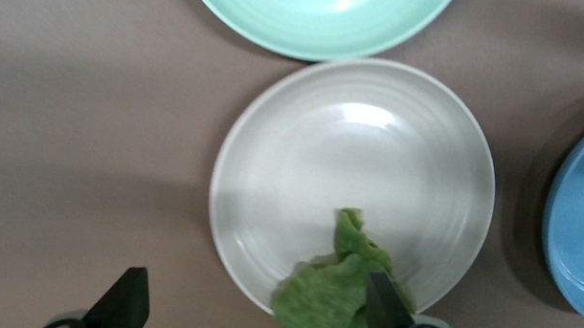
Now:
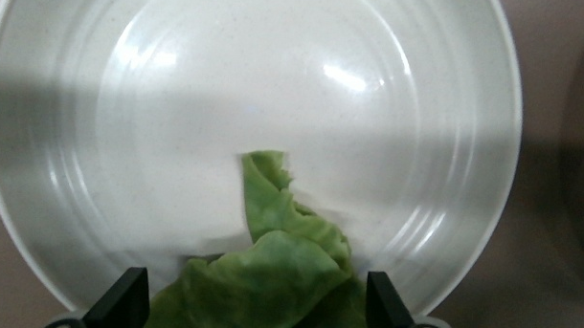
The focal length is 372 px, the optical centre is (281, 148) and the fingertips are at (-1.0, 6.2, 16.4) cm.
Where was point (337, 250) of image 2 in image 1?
[388, 265]
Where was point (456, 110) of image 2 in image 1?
[459, 190]
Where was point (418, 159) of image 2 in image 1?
[435, 216]
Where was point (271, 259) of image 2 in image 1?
[351, 269]
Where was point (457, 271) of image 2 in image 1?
[454, 278]
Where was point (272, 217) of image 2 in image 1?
[352, 246]
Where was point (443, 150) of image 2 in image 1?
[449, 213]
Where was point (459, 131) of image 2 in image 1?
[459, 203]
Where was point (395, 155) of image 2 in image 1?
[422, 213]
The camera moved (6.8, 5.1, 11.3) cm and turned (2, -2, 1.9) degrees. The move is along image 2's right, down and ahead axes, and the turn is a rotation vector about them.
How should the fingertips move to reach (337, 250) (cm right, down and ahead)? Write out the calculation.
Same point in image 1: (388, 265)
Lens distortion: small
Without the rotation = (388, 265) rotated by (-2, 2, -1.9) degrees = (408, 277)
Shift in x = 408 − 337 = 71 px
Pixels from centre = 408 − 281 = 127 px
Depth = (focal length × move right − pixels from centre × move ahead) / shift = (372 × 6.8 − 127 × 11.3) / 71 = (2529.6 − 1435.1) / 71 = 1094.5 / 71 = 15.4 cm
Right of the camera = (x − centre x) × depth / focal length = (337 − 281) × 15.4 / 372 = 2.3 cm
Down from the camera = (y − centre y) × depth / focal length = (250 − 148) × 15.4 / 372 = 4.2 cm
From the fingertips = (right, down, depth) − fingertips = (2.3, 4.2, 15.4) − (-1.0, 6.2, 16.4) = (3.3, -2.0, -1.0) cm
Between the fingers? no
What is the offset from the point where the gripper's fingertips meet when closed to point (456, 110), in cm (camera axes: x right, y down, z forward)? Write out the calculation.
Same point in image 1: (459, 190)
Lens distortion: small
Without the rotation = (459, 190) rotated by (-2, 2, -1.9) degrees = (478, 198)
Shift in y = 198 − 110 = 88 px
Pixels from centre = 198 − 148 = 50 px
Depth = (focal length × move down − pixels from centre × move ahead) / shift = (372 × 5.1 − 50 × 11.3) / 88 = (1897.2 − 565) / 88 = 1332.2 / 88 = 15.1 cm
Right of the camera = (x − centre x) × depth / focal length = (456 − 281) × 15.1 / 372 = 7.1 cm
Down from the camera = (y − centre y) × depth / focal length = (110 − 148) × 15.1 / 372 = -1.5 cm
From the fingertips = (right, down, depth) − fingertips = (7.1, -1.5, 15.1) − (-1.0, 6.2, 16.4) = (8.1, -7.7, -1.3) cm
Between the fingers? no
